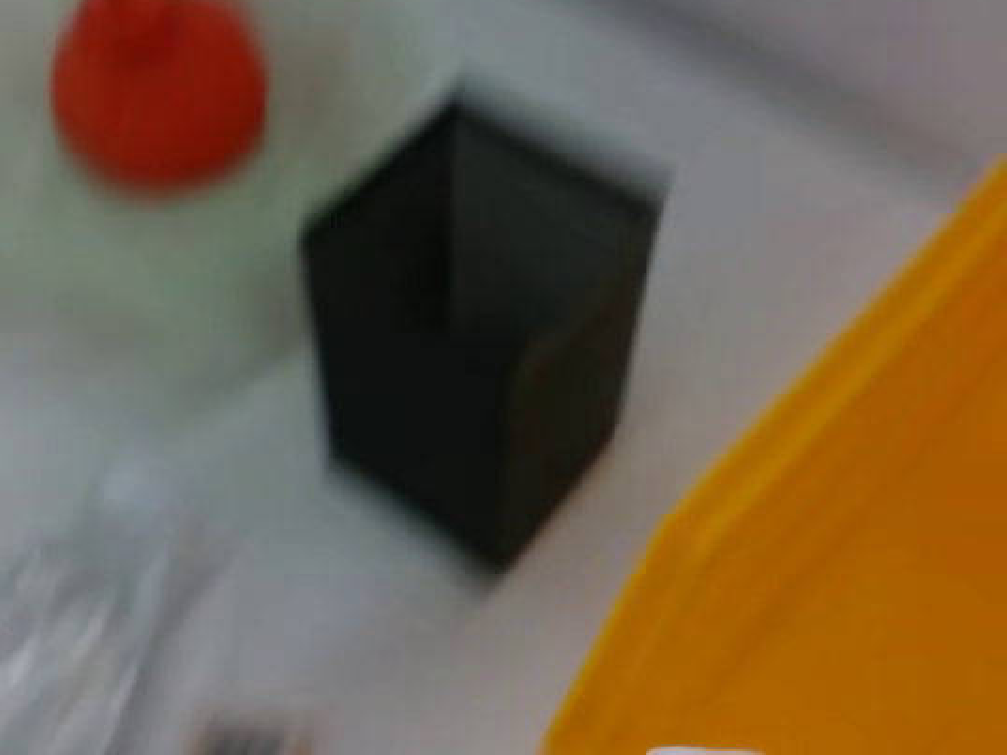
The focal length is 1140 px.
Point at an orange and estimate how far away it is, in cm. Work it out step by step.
Pixel: (160, 78)
Endpoints: (56, 53), (264, 115)
Apparent size = sqrt((264 - 56)^2 + (115 - 53)^2) = 217 px
Actual size ≈ 8.2 cm
Depth = focal length * actual size / apparent size = 1140 * 8.2 / 217 = 43.1 cm
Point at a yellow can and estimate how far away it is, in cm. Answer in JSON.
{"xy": [821, 607], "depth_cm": 34.6}
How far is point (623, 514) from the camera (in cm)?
37.2
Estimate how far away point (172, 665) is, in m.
0.34
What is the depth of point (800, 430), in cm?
24.8
